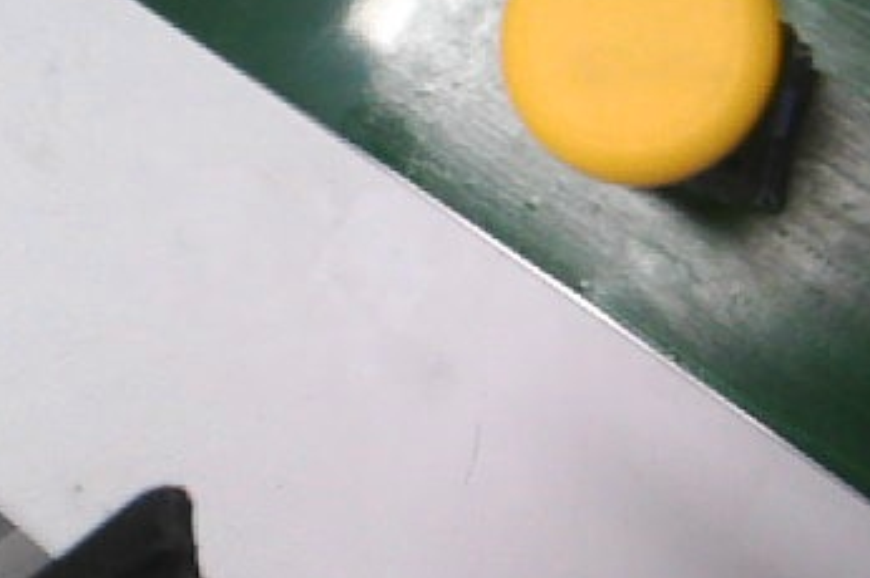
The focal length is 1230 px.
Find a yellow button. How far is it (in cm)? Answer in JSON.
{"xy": [642, 49], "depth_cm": 15.9}
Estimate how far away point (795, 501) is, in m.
0.300
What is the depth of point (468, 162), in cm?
24.7
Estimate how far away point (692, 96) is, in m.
0.158
